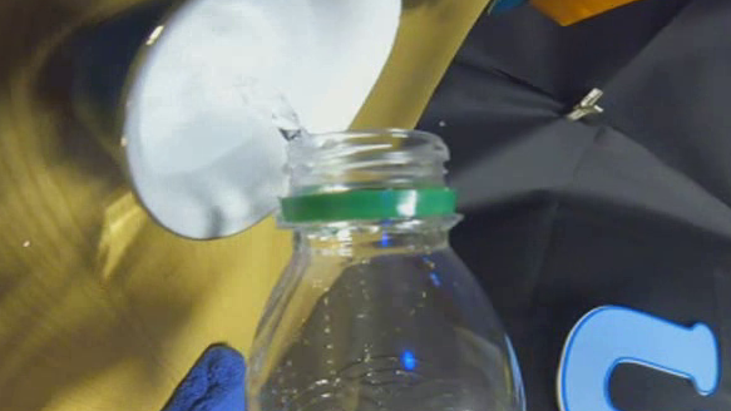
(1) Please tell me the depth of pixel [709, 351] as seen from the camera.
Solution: Around 31.7 centimeters.
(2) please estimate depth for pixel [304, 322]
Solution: It's roughly 7.7 centimeters from the lens.
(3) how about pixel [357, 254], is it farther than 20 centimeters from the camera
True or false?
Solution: false
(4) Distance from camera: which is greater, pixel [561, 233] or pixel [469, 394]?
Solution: Probably pixel [561, 233].
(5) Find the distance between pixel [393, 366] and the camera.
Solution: Depth: 6.9 centimeters.
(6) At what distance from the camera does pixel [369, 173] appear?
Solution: Looks like 8.0 centimeters.
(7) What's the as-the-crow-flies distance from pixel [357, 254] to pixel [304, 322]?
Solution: Around 2.0 centimeters, point to point.
